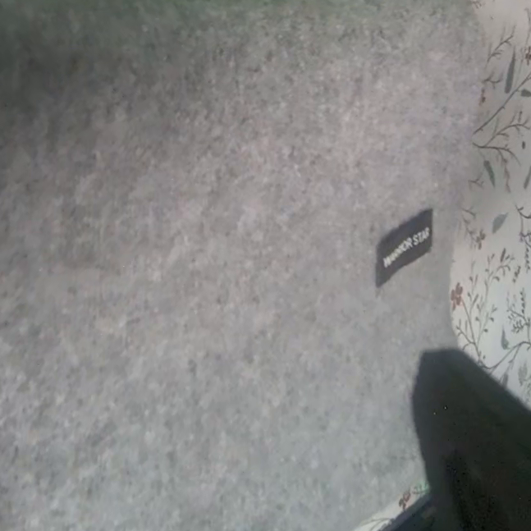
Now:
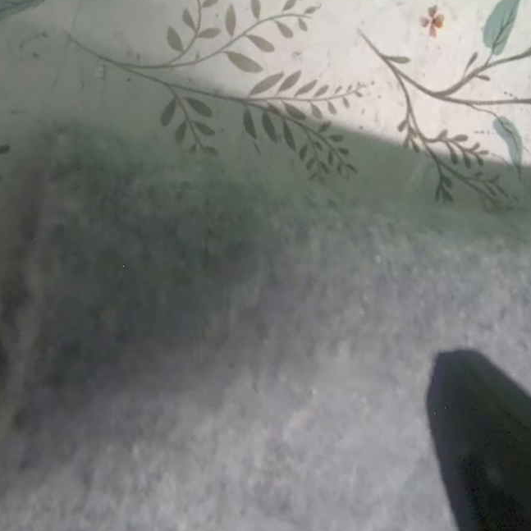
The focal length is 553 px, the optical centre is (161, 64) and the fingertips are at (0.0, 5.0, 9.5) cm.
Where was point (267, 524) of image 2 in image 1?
[77, 276]
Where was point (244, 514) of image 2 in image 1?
[52, 273]
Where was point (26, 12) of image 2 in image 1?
out of view
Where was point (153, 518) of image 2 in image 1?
out of view
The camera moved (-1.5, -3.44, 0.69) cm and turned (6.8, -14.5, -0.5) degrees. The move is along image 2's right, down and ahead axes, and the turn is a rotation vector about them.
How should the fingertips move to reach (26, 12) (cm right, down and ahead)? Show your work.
Same point in image 1: out of view, so can't triangulate
Depth ≈ 13.9 cm
Right of the camera = (x - centre x) × depth / focal length = (26 - 161) × 13.9 / 553 = -3.4 cm
Down from the camera = (y - centre y) × depth / focal length = (12 - 64) × 13.9 / 553 = -1.3 cm
From the fingertips = (right, down, depth) - fingertips = (-3.4, -1.3, 13.9) - (0.0, 5.0, 9.5) = (-3.4, -6.3, 4.4) cm
Between the fingers? no
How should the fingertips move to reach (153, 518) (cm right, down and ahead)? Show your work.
Same point in image 1: out of view, so can't triangulate
Depth ≈ 12.8 cm
Right of the camera ≈ -0.2 cm
Down from the camera ≈ 9.8 cm
From the fingertips = (right, down, depth) - fingertips = (-0.2, 9.8, 12.8) - (0.0, 5.0, 9.5) = (-0.2, 4.8, 3.3) cm
Between the fingers? no
